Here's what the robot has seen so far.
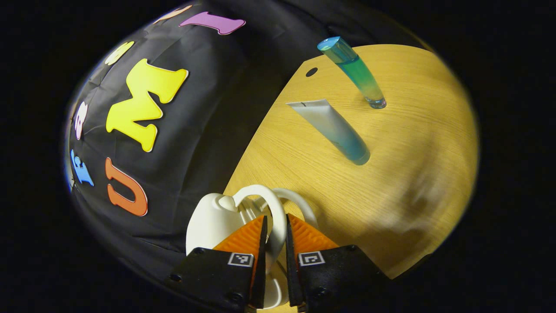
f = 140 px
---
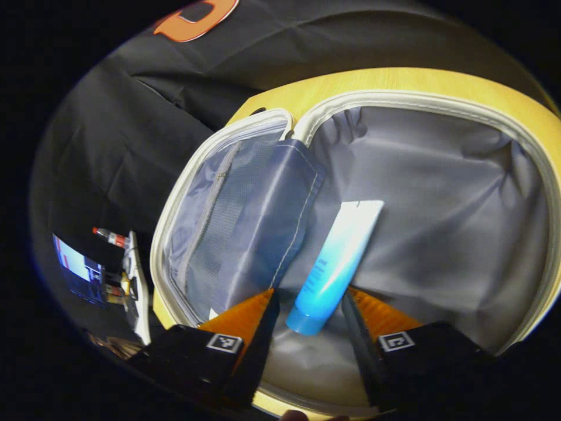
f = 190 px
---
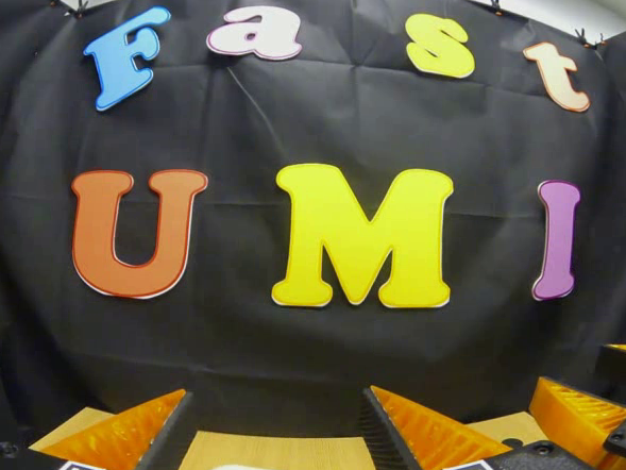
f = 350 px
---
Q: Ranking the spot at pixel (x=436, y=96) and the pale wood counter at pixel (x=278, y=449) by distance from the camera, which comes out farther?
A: The spot at pixel (x=436, y=96)
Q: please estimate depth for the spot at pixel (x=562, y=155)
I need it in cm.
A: 65.9 cm
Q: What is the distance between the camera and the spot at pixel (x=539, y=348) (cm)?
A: 62.8 cm
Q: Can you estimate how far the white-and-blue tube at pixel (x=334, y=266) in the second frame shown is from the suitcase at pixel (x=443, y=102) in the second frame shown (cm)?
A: 17.9 cm
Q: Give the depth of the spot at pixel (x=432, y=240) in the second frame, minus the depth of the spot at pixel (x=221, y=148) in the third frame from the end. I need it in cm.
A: -38.9 cm
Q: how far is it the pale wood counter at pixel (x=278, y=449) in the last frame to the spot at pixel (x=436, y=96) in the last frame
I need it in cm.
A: 85.8 cm
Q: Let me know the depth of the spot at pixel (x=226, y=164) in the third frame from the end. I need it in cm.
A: 52.9 cm
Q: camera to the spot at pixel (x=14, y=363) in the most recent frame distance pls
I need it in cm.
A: 44.2 cm
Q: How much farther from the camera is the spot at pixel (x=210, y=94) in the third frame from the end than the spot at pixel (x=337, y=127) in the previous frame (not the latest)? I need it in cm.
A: 23.9 cm
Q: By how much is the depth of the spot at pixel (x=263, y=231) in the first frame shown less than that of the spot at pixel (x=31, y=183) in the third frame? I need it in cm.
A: 39.8 cm
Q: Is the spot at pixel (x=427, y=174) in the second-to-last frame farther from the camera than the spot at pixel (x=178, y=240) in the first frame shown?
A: No
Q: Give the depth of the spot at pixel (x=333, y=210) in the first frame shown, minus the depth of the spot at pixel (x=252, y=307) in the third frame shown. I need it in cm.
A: -38.1 cm
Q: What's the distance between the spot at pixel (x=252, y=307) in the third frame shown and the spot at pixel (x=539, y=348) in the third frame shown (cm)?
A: 66.0 cm
